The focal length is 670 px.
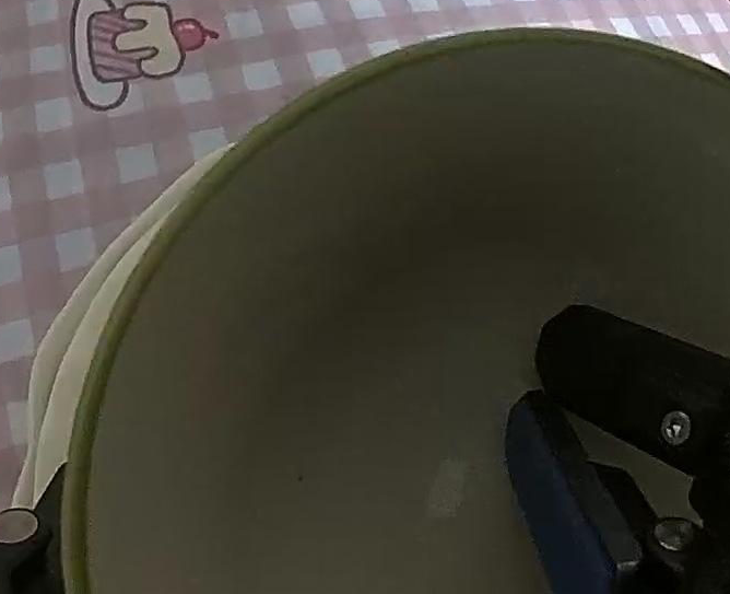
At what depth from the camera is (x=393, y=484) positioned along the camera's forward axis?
113 mm

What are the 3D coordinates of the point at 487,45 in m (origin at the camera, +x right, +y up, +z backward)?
(0.016, 0.033, -0.083)

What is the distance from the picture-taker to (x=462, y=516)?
0.118m

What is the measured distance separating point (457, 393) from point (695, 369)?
4.3cm

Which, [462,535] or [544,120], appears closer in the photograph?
[544,120]

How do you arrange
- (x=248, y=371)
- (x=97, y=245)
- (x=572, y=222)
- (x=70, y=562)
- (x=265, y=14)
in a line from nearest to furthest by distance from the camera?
(x=70, y=562), (x=248, y=371), (x=572, y=222), (x=97, y=245), (x=265, y=14)

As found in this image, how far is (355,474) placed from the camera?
11.0 cm

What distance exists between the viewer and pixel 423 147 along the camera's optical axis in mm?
92

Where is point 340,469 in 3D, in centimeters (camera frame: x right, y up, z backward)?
(-0.4, -2.9, -10.9)

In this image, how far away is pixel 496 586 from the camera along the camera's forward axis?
0.117 meters

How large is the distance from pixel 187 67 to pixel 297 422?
0.159 meters

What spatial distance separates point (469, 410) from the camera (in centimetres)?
12.0

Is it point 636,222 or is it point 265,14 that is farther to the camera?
point 265,14

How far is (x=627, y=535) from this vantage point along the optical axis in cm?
8.0

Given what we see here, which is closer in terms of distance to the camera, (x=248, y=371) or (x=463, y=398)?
(x=248, y=371)

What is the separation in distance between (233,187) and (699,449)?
0.072 m

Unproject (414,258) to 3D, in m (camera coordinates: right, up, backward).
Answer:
(0.008, 0.006, -0.107)

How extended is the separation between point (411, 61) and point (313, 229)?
2.5cm

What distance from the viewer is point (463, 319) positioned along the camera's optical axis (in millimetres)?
116

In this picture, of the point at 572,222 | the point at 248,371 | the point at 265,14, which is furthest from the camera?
the point at 265,14

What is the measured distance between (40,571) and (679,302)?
111 millimetres

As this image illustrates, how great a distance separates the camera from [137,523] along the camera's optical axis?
0.231 ft

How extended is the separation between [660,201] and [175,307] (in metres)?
0.079
